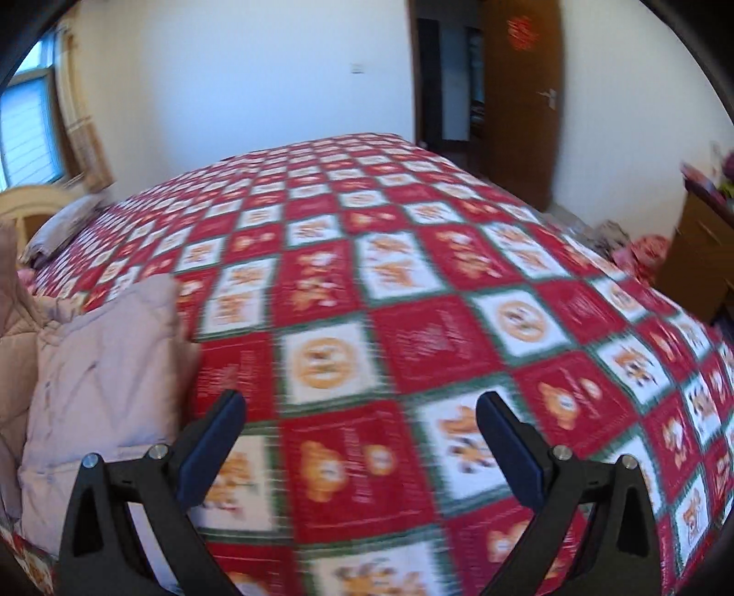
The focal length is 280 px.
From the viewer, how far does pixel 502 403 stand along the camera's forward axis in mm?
91

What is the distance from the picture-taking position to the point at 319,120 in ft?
5.687

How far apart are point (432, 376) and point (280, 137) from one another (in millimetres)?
2147

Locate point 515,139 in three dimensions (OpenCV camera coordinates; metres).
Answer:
(1.294, -1.427, 1.716)

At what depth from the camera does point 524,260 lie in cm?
31.2

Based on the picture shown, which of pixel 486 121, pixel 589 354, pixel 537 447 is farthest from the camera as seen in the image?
pixel 486 121

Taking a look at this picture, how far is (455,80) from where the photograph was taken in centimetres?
274.8

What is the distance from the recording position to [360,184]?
0.546 metres

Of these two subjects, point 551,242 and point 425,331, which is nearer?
point 425,331

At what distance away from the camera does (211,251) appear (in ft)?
1.325

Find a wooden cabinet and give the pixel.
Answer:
(702, 257)

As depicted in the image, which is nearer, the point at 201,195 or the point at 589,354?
the point at 589,354

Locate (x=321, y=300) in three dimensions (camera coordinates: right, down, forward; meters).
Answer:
(-0.038, -0.013, 0.292)

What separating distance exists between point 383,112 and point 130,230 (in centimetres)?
197.3

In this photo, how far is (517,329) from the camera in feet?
0.764

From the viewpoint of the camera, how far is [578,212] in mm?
1430

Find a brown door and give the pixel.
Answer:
(523, 92)

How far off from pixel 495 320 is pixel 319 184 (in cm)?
49.8

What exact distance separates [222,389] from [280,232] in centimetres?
28.0
